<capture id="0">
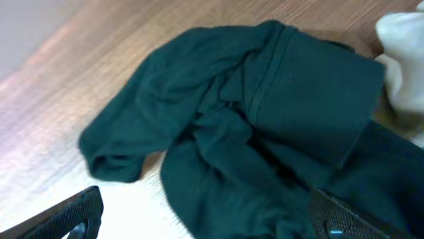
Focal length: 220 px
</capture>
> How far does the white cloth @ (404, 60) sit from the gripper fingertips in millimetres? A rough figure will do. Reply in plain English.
The white cloth @ (404, 60) is 190 millimeters away.
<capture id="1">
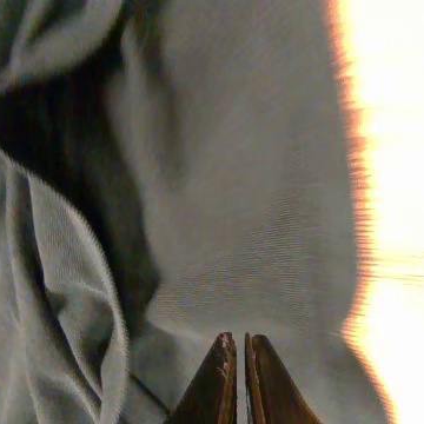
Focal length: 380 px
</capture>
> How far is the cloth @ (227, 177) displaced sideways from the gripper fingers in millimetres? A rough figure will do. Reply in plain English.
Roughly 8 millimeters to the left.
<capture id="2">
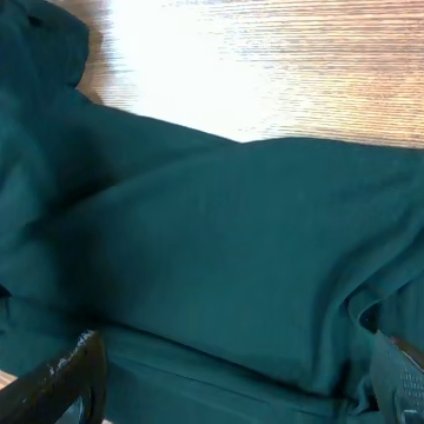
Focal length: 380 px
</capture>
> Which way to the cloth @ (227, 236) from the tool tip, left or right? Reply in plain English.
Left.
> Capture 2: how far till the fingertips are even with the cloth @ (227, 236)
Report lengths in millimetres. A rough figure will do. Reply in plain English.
About 195 millimeters.
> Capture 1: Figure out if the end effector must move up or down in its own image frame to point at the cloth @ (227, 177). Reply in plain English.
That's a move up.
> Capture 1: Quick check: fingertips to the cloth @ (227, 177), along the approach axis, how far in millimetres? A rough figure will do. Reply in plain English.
Around 63 millimeters forward.
